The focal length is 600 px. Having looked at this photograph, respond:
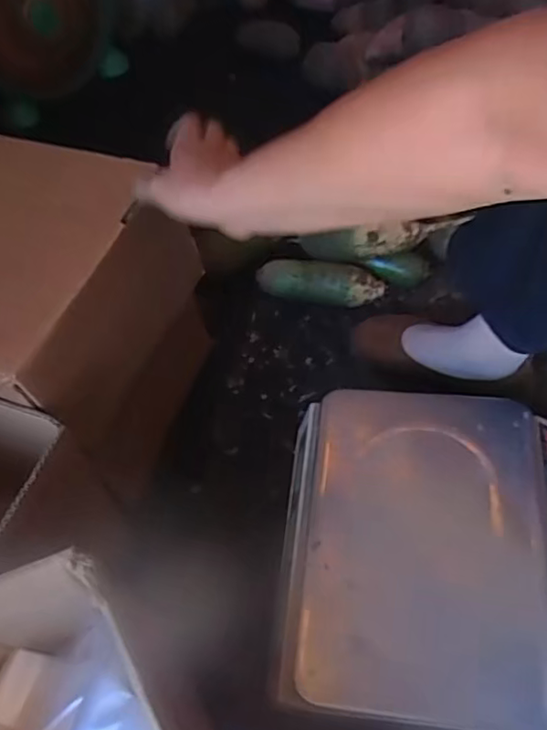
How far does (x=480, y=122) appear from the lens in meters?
0.31

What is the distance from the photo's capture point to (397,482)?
23.43 inches

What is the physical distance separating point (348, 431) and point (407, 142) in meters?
0.35

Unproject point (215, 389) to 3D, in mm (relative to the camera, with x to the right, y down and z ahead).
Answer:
(-77, 37, 793)

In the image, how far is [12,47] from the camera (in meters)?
1.11

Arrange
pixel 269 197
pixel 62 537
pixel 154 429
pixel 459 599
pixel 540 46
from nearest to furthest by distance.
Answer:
pixel 540 46 → pixel 269 197 → pixel 459 599 → pixel 62 537 → pixel 154 429

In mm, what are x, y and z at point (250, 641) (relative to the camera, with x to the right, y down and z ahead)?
(-24, 295, 604)

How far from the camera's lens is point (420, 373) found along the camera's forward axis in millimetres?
770

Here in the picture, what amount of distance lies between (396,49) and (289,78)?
8.99 inches

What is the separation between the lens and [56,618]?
0.48 metres

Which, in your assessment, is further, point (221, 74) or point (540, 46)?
point (221, 74)

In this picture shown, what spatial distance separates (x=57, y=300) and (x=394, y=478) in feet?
1.18

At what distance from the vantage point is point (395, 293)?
87.1cm

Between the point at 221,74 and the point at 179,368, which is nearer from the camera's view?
the point at 179,368

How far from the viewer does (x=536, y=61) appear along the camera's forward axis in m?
0.28

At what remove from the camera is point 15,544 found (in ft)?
1.89

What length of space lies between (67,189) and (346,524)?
0.42m

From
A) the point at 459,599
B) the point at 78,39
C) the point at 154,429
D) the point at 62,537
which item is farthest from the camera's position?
the point at 78,39

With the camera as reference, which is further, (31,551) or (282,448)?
(282,448)

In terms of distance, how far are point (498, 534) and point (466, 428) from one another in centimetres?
11.5

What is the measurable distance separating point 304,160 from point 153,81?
999 millimetres

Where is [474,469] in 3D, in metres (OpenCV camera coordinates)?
(0.205, 0.108, 0.595)

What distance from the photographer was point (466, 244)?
47.5cm
